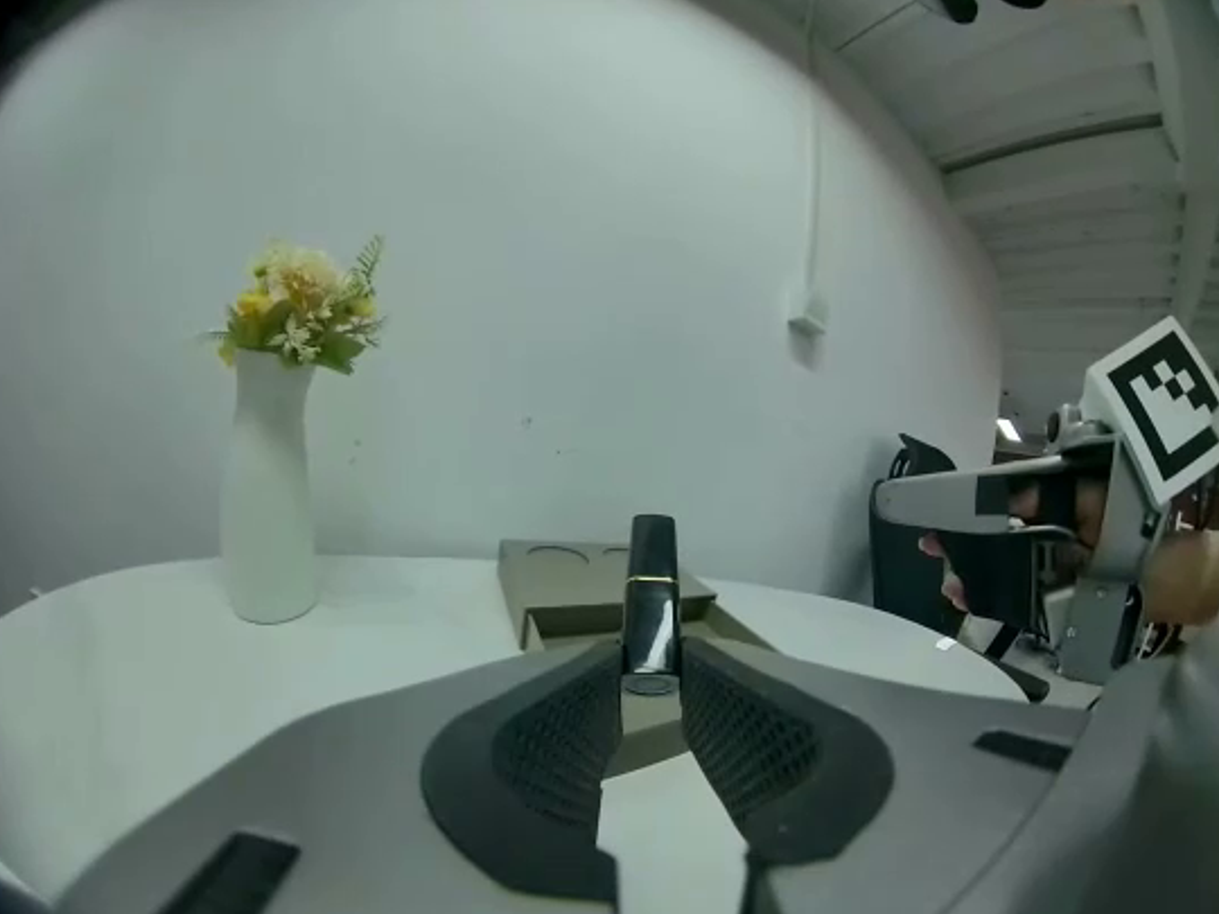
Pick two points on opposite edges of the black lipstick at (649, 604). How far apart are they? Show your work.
Physical size ≈ 2.2 cm
Opposite edges: (624, 604), (680, 604)
Apparent size = 680 − 624 = 56 px
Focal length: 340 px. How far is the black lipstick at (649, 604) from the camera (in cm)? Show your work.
Depth = focal length × physical size ÷ apparent size = 340 × 2.2 ÷ 56 = 13.4 cm
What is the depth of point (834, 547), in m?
0.877
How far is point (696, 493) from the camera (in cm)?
65.0
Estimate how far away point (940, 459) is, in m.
0.847
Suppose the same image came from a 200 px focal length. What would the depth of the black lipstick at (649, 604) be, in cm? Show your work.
Depth = focal length × physical size ÷ apparent size = 200 × 2.2 ÷ 56 = 7.9 cm
